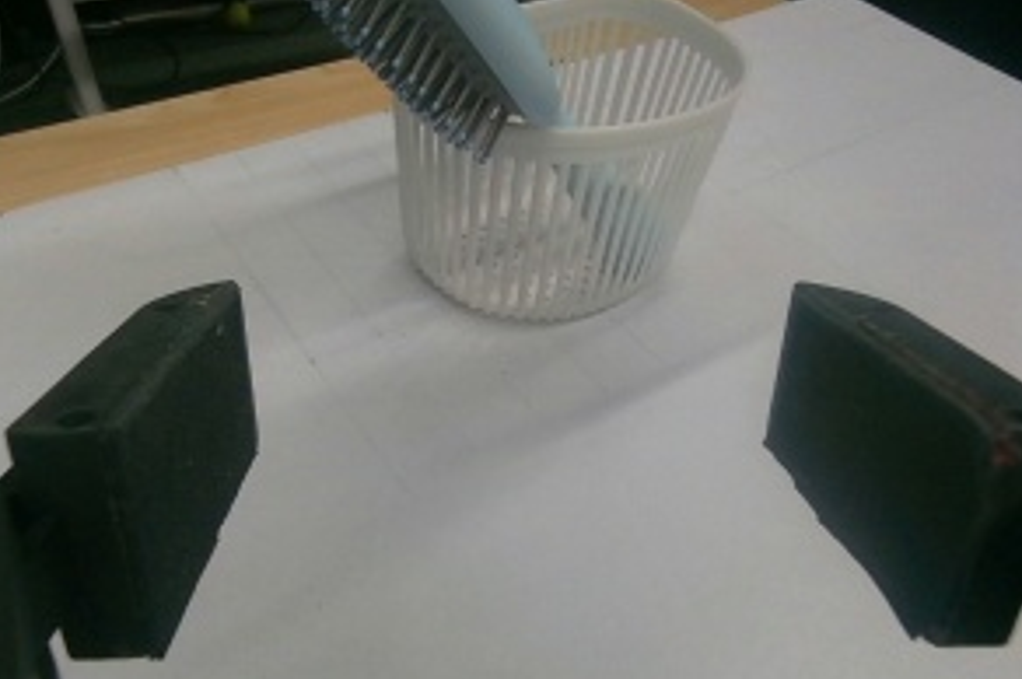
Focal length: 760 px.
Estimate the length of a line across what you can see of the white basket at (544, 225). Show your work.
Physical size ≈ 15.8 cm
Edges: (421, 271), (727, 38)
Apparent size = √((727 − 421)² + (271 − 38)²) = 385 px
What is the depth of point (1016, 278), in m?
0.372
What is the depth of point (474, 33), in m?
0.202
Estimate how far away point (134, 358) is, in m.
0.084
